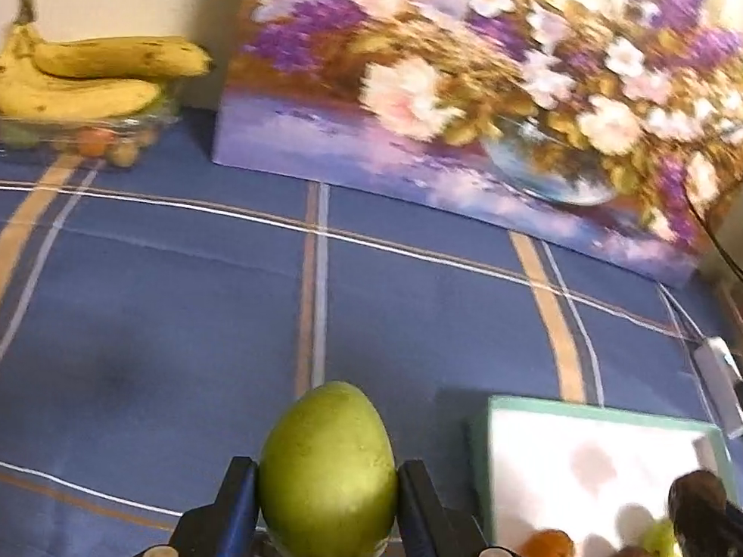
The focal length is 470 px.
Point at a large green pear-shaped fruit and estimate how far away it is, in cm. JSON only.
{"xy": [328, 478], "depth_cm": 10.2}
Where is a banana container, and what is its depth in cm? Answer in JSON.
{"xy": [97, 141], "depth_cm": 33.5}
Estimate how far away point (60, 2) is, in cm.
29.8
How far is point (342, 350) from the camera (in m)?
0.299
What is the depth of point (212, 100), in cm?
42.4
